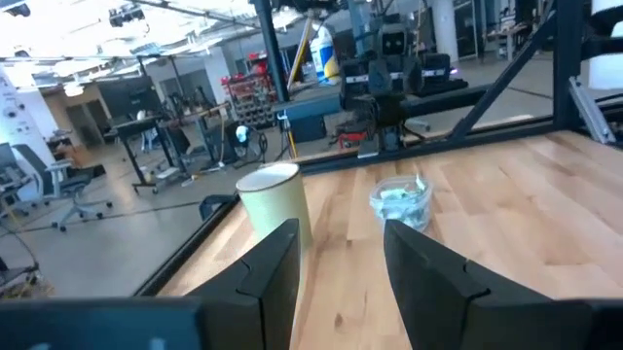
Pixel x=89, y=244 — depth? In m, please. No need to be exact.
Looks like 2.5 metres.
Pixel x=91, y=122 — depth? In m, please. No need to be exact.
Looks like 3.9 metres.
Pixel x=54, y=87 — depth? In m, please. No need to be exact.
Looks like 3.8 metres.
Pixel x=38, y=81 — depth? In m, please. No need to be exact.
Looks like 3.7 metres.
